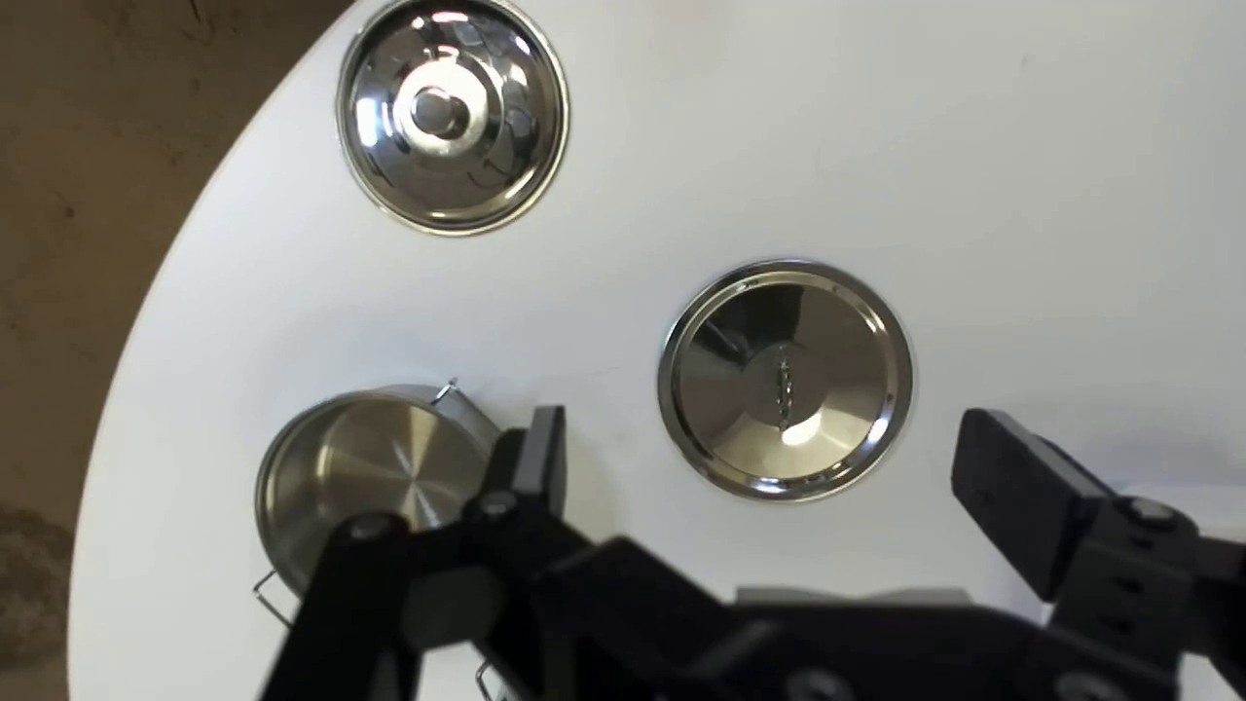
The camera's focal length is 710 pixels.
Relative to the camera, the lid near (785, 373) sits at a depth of 29.0 cm.
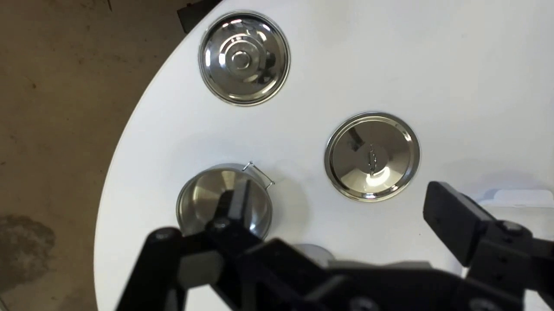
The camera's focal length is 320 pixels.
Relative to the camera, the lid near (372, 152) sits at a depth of 34.4 cm.
